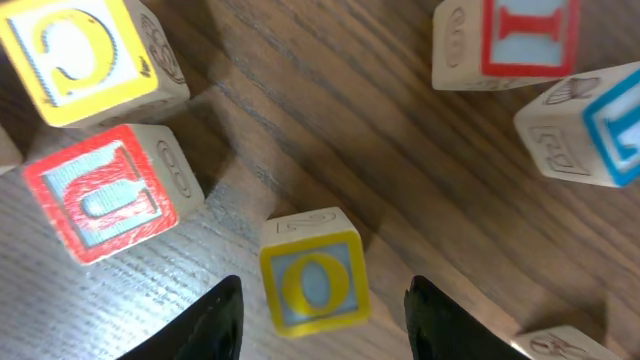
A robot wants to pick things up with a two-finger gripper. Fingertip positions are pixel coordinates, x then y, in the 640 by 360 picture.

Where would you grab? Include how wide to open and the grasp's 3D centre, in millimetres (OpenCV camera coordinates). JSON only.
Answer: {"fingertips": [[237, 269], [381, 240]], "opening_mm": 52, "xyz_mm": [-4, 26, 116]}

